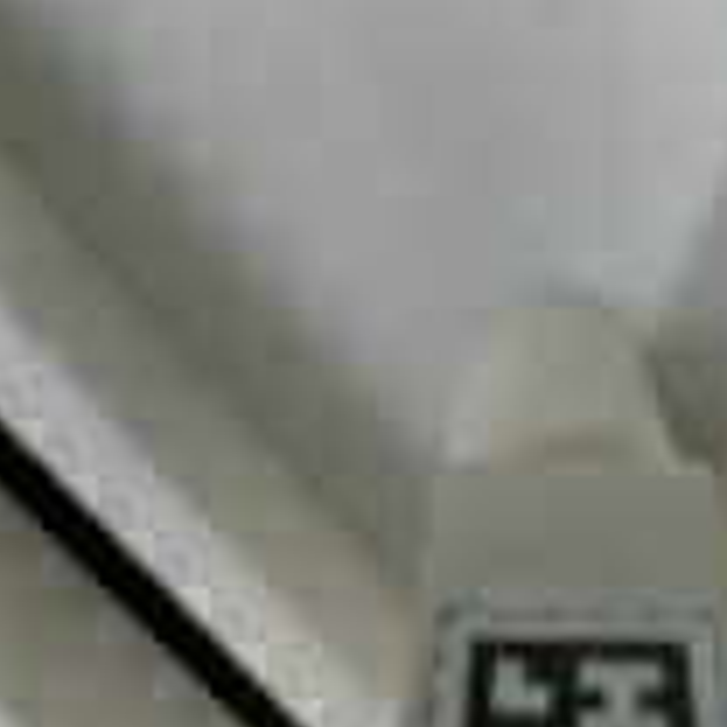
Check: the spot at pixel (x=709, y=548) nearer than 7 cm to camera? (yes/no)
no
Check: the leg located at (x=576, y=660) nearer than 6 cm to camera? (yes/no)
no
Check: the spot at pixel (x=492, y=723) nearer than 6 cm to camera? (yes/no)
no
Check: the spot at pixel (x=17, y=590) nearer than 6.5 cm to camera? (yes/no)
no
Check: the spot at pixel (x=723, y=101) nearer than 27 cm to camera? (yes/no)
yes
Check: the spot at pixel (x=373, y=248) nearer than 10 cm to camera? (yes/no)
no
